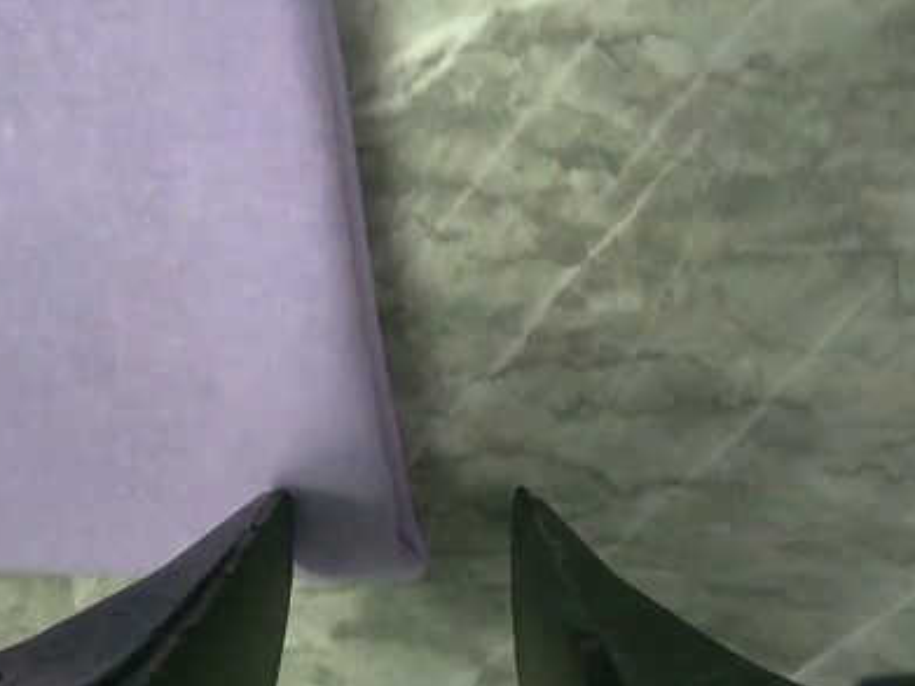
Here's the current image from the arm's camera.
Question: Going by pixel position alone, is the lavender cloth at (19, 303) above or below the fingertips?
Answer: The lavender cloth at (19, 303) appears above the fingertips in the photo.

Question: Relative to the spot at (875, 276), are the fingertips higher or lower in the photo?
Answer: In the photo, the fingertips appear lower than the spot at (875, 276).

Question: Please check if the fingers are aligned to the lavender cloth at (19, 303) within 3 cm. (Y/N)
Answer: N

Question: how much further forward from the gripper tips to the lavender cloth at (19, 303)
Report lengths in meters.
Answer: Close to 0.028 m.

